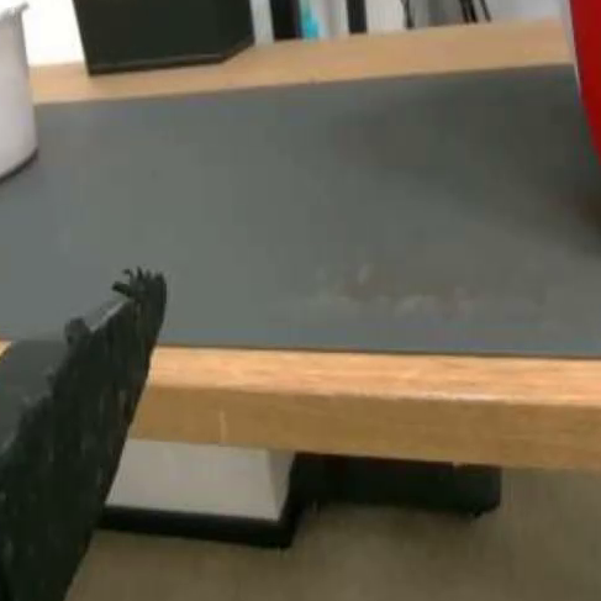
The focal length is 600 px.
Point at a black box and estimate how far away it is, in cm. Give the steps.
Pixel: (170, 14)
Edges: (79, 28), (249, 4)
Apparent size = √((249 - 79)² + (28 - 4)²) = 172 px
Actual size ≈ 22.5 cm
Distance = focal length · actual size / apparent size = 600 · 22.5 / 172 = 78.5 cm
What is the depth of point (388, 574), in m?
1.156
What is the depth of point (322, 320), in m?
0.280
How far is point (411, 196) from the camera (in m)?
0.368
